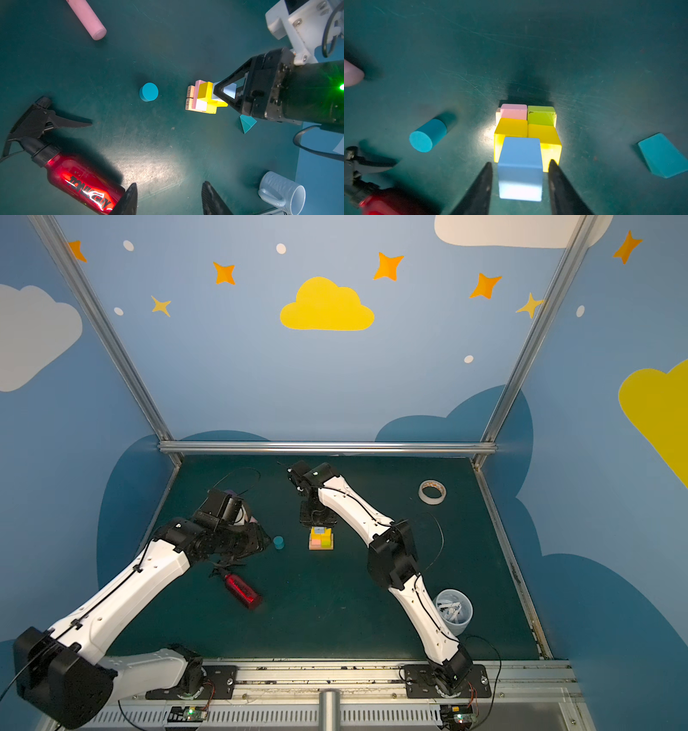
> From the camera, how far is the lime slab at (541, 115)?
13.0 centimeters
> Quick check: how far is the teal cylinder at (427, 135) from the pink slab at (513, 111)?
11.3 centimeters
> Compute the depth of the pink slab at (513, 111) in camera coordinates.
13.1 centimeters
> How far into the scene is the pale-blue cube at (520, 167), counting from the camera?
7.8 centimeters
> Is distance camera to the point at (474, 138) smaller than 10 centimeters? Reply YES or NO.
NO
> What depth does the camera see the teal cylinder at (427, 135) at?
14.9 centimeters
